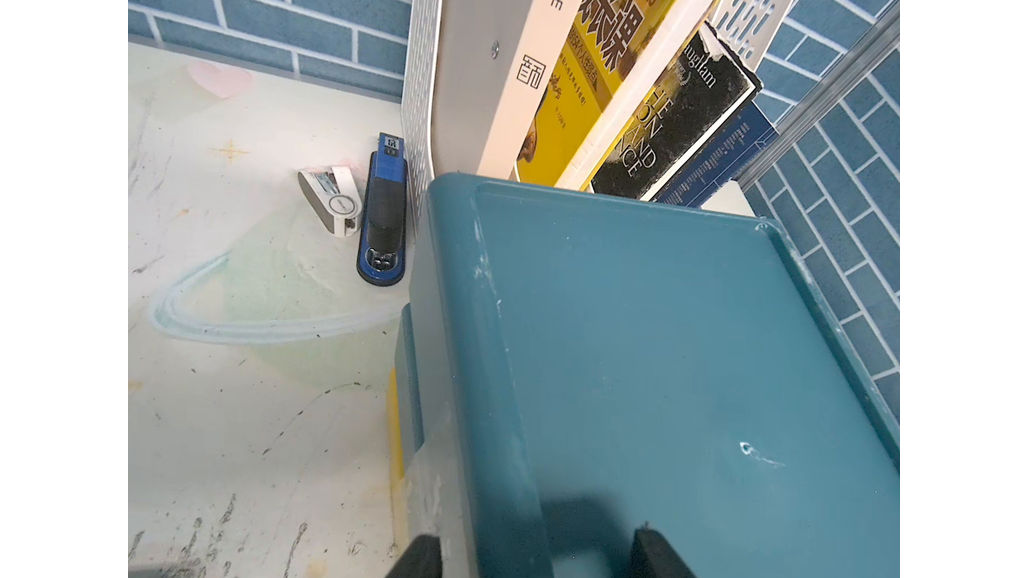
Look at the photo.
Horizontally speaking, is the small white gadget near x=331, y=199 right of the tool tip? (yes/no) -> no
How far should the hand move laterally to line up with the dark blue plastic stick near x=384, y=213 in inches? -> 5.3 inches left
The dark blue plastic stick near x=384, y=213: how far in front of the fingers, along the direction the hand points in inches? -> approx. 10.8 inches
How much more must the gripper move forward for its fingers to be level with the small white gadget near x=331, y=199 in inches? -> approx. 11.4 inches
